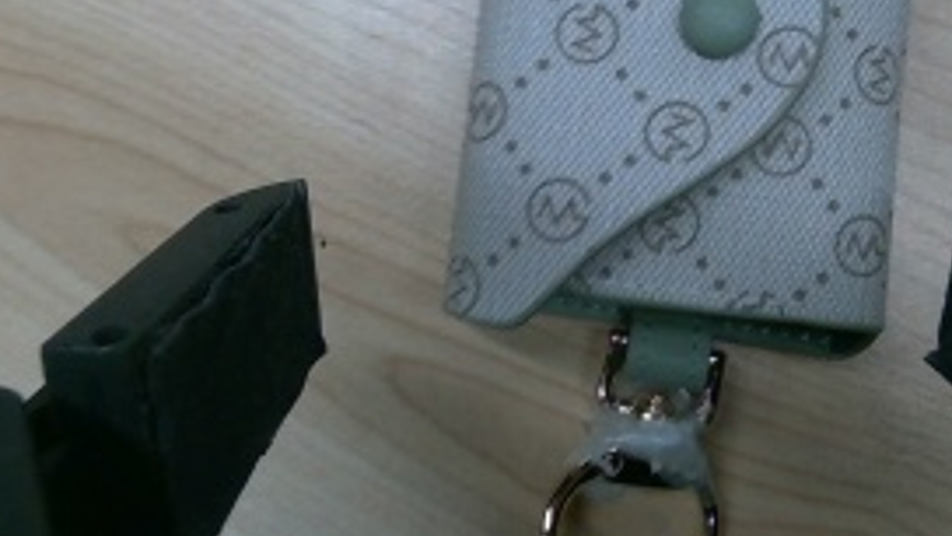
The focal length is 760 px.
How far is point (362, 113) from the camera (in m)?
0.128
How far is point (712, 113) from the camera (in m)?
0.099
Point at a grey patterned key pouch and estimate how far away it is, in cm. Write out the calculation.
Location: (673, 208)
Opposite edges: (468, 141), (889, 179)
Size in pixels = sqrt((889 - 468)^2 + (179 - 141)^2) = 423 px
Real size: about 5.9 cm
Distance = focal length * real size / size in pixels = 760 * 5.9 / 423 = 10.6 cm
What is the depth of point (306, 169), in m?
0.127
